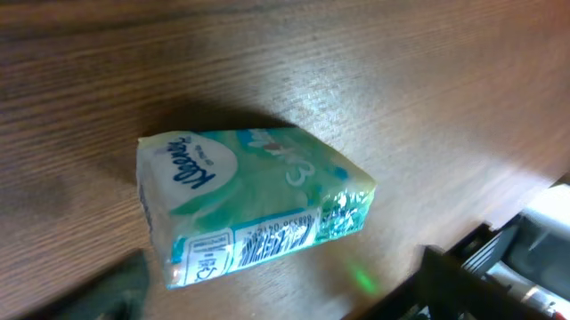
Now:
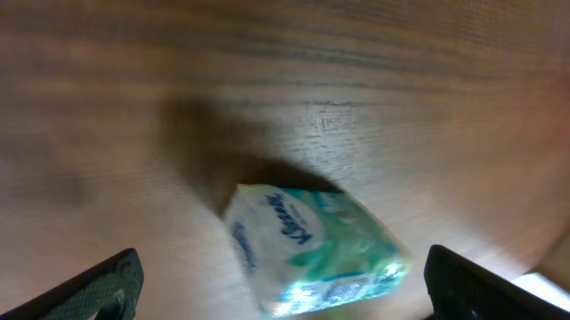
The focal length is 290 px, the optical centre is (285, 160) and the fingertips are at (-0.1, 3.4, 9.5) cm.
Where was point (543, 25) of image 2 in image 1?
out of view
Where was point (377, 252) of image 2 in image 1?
[318, 181]
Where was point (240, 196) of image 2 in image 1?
[139, 151]
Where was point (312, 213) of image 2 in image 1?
[226, 151]
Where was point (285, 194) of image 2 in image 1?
[195, 136]
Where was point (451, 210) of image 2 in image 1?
[445, 128]
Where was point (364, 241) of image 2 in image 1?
[297, 171]
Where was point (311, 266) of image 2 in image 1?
[205, 212]
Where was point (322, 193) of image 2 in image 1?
[254, 129]
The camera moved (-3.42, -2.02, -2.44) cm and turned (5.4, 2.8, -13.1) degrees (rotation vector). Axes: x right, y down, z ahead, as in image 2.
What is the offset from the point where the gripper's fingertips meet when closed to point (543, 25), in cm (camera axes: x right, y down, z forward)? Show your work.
In image 1: out of view, so can't triangulate
Depth by eye ≈ 18.0 cm
Right of the camera ≈ 16.2 cm
Down from the camera ≈ -8.5 cm
Offset = (right, down, depth) − fingertips = (16.2, -8.5, 18.0) − (-0.1, 3.4, 9.5) = (16.3, -11.9, 8.5) cm
Between the fingers? no
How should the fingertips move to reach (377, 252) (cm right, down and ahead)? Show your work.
In image 1: (318, 181)
Lens distortion: small
With the camera's turn undone = (318, 181) rotated by (-5.4, -2.8, 13.1) degrees = (295, 214)
Shift in x = 295 − 377 = -82 px
Pixels from centre = 295 − 285 = 10 px
Depth = (focal length × move right − pixels from centre × move ahead) ÷ shift = (290 × (-3.42) − 10 × (-2.44)) ÷ (-82) = (-991.8 − (-24.4)) ÷ (-82) = -967.4 ÷ (-82) = 11.8 cm
Right of the camera = (x − centre x) × depth ÷ focal length = (377 − 285) × 11.8 ÷ 290 = 3.7 cm
Down from the camera = (y − centre y) × depth ÷ focal length = (252 − 160) × 11.8 ÷ 290 = 3.7 cm
Offset = (right, down, depth) − fingertips = (3.7, 3.7, 11.8) − (-0.1, 3.4, 9.5) = (3.8, 0.3, 2.3) cm
Between the fingers? no
